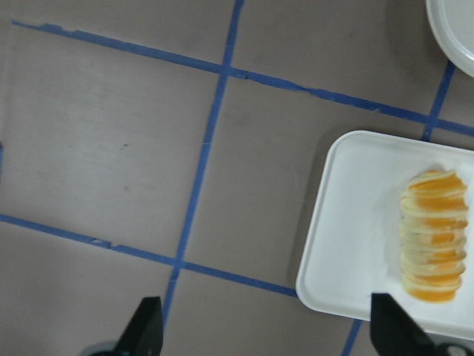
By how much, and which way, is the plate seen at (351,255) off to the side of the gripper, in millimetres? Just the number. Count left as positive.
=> -123
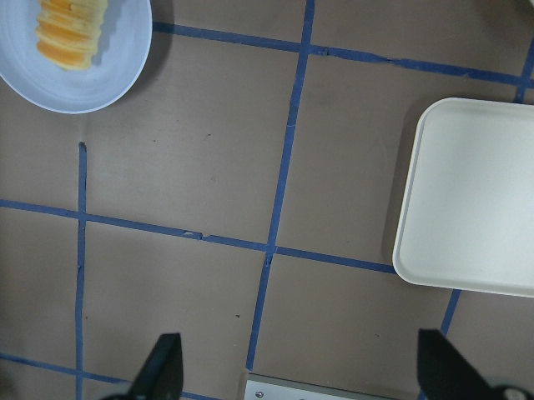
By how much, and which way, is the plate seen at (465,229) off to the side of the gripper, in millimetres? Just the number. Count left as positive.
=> -220
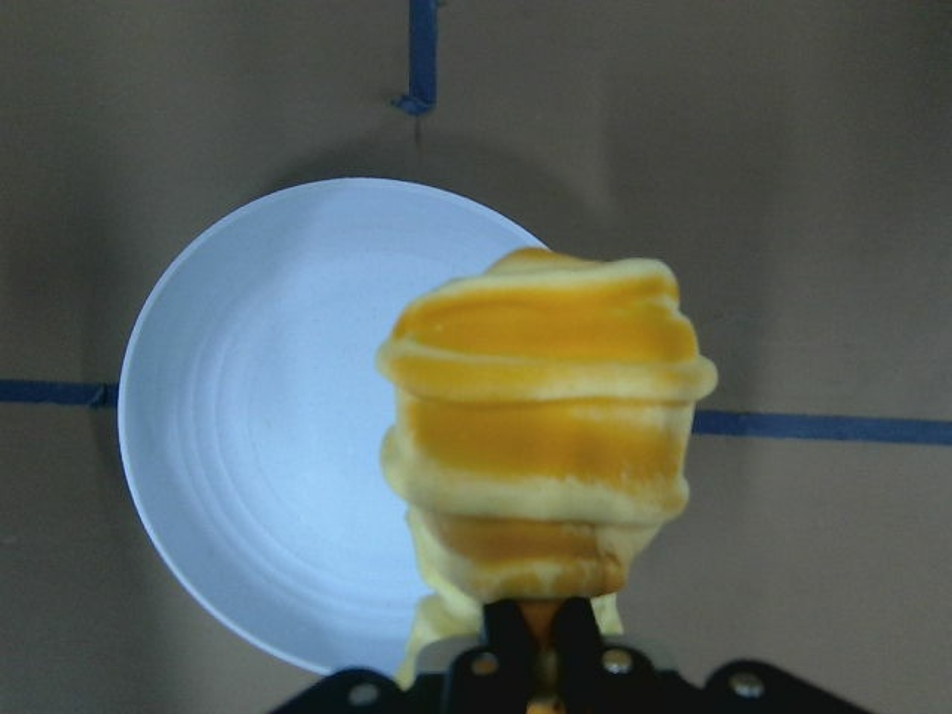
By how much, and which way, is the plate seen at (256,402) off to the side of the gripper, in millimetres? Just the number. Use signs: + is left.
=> 104
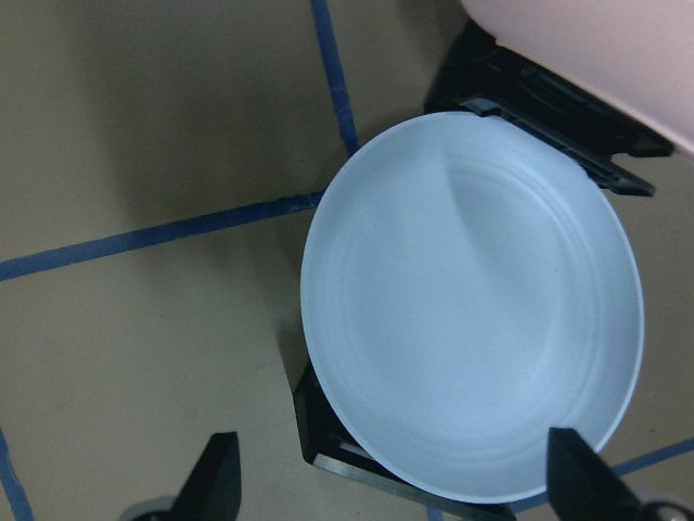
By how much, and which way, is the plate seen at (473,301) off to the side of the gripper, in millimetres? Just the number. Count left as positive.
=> -59
